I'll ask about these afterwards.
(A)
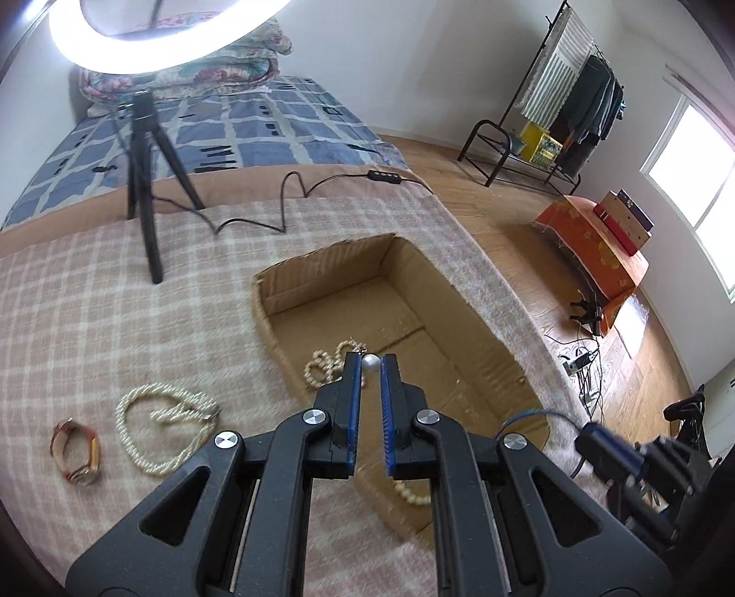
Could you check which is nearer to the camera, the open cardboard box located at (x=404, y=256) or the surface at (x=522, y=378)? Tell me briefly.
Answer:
The surface at (x=522, y=378) is closer to the camera.
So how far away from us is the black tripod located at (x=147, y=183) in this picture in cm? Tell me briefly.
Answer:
I'd say 20.4 centimeters.
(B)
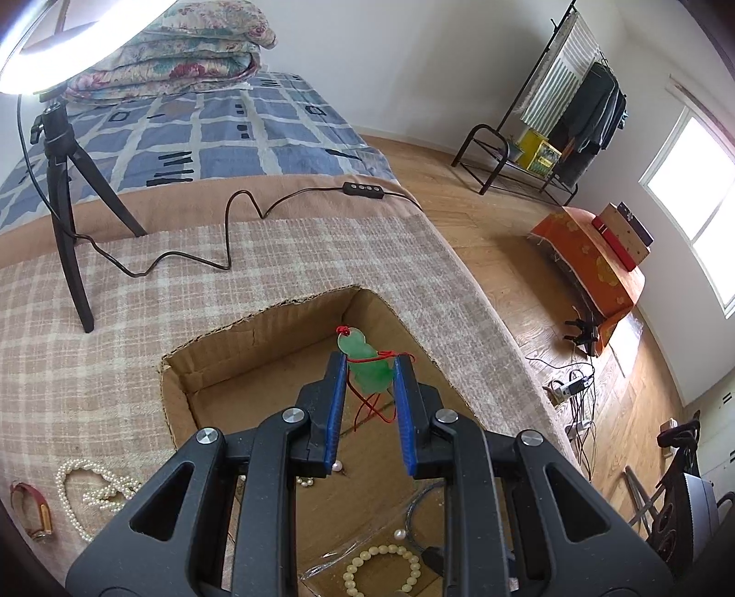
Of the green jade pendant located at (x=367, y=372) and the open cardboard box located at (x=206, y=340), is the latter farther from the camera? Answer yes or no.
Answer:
Yes.
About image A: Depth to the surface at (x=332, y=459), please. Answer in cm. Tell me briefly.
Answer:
Approximately 6.7 centimeters.
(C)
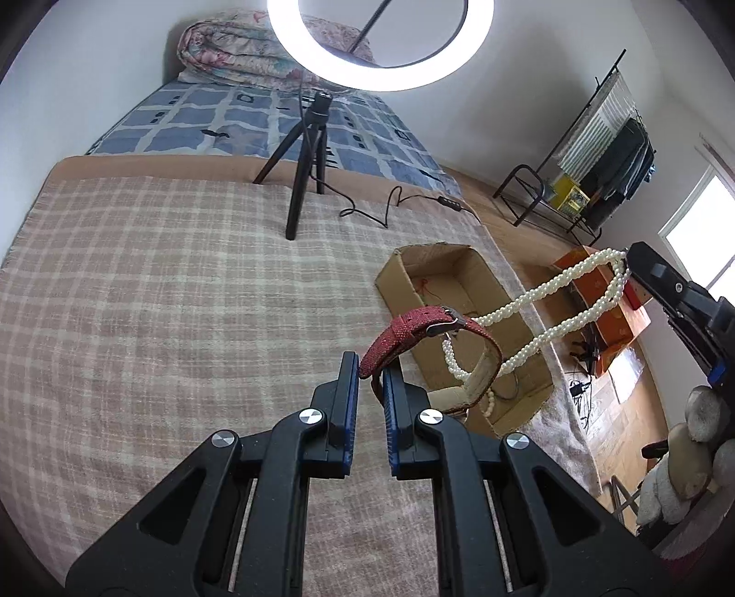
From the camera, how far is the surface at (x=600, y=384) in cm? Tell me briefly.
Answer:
Roughly 111.5 centimeters from the viewpoint.
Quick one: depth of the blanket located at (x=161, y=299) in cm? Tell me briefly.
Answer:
Looks like 24.6 centimeters.
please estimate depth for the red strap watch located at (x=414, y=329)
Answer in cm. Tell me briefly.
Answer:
The depth is 11.3 centimeters.
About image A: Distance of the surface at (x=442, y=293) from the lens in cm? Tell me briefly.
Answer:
Close to 28.3 centimeters.
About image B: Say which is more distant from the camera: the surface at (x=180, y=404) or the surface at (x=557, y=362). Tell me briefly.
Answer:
The surface at (x=557, y=362) is the farther one.
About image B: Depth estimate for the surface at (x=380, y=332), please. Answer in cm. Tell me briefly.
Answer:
The depth is 22.8 centimeters.
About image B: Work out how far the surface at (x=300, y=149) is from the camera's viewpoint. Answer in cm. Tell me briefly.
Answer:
About 49.8 centimeters from the camera.
